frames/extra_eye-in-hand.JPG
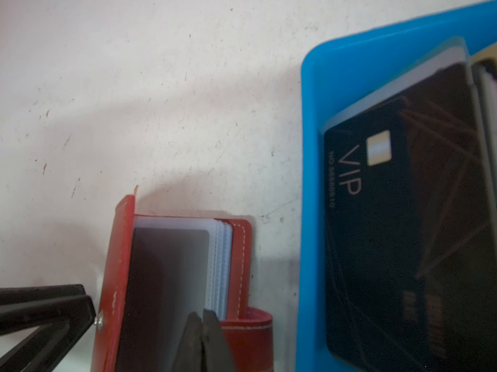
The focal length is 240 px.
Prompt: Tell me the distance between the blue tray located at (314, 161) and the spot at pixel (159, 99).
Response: 13.8 cm

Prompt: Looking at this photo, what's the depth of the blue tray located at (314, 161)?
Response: 9.3 cm

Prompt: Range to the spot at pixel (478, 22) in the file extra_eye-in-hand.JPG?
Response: 9.6 cm

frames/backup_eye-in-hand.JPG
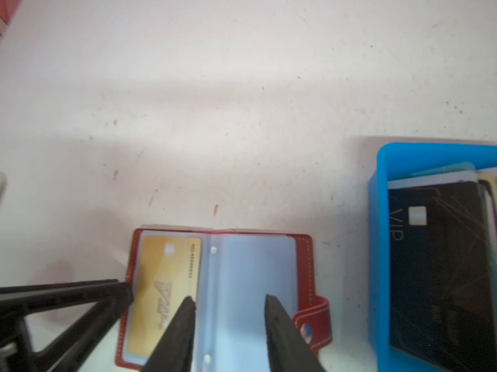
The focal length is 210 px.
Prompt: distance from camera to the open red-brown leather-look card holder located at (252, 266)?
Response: 16.8 cm

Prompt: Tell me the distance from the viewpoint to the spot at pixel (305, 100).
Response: 20.9 cm

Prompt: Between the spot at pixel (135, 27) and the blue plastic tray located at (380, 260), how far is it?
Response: 36.9 cm

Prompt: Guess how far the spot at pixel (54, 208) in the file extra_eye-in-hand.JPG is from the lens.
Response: 17.9 cm

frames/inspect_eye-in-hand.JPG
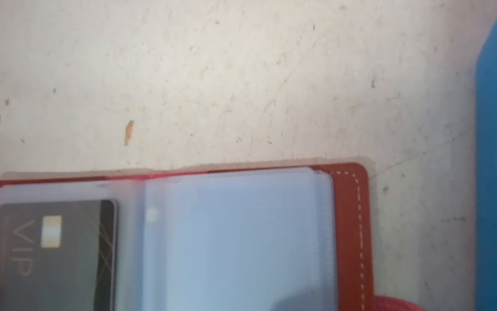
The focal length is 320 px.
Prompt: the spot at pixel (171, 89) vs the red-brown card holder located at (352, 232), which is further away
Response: The spot at pixel (171, 89)

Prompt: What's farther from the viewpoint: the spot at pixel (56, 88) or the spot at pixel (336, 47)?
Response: The spot at pixel (56, 88)

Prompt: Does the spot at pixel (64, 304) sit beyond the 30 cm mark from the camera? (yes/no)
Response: No

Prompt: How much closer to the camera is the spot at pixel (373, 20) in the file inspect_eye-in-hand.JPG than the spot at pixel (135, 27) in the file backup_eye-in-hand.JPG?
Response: 16.7 cm

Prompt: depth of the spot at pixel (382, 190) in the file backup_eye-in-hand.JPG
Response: 13.8 cm

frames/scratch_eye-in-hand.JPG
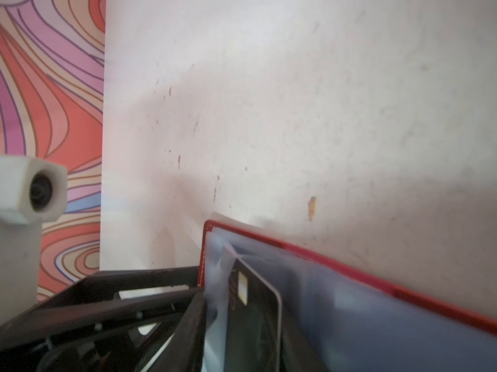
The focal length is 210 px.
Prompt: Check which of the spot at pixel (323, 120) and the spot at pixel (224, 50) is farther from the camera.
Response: The spot at pixel (224, 50)

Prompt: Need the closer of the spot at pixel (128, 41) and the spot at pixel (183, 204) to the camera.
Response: The spot at pixel (183, 204)

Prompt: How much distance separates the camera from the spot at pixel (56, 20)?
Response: 37.5 cm

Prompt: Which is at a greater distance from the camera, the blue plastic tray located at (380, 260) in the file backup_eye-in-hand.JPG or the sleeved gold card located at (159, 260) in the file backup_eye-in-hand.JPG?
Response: The sleeved gold card

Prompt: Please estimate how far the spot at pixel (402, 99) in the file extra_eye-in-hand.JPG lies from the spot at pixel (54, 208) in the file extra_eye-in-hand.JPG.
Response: 24.2 cm

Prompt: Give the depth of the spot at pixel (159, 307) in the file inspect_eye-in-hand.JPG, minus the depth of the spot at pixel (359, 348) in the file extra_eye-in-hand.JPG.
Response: 2.0 cm

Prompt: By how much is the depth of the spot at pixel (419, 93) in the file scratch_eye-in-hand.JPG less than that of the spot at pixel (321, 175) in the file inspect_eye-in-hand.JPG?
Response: 3.8 cm

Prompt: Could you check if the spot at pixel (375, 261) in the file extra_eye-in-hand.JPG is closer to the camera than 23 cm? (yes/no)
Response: Yes

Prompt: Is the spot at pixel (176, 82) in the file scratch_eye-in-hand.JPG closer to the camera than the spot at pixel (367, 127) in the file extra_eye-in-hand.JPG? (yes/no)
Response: No

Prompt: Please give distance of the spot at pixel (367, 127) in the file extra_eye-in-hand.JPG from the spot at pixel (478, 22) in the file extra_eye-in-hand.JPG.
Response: 4.0 cm

